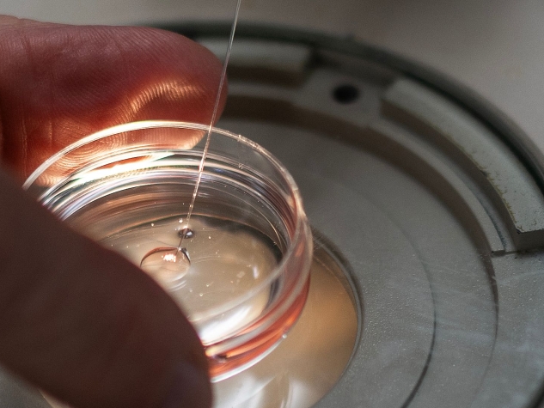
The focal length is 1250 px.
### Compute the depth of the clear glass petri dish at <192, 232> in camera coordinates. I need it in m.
0.155 m.

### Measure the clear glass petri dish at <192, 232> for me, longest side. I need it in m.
0.034 m.

